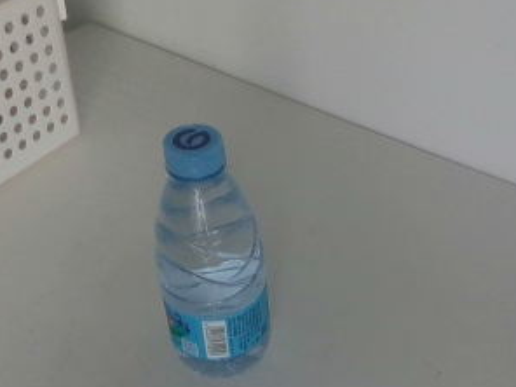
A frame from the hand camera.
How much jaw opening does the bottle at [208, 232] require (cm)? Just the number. 5.9
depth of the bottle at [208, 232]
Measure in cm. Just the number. 43.1
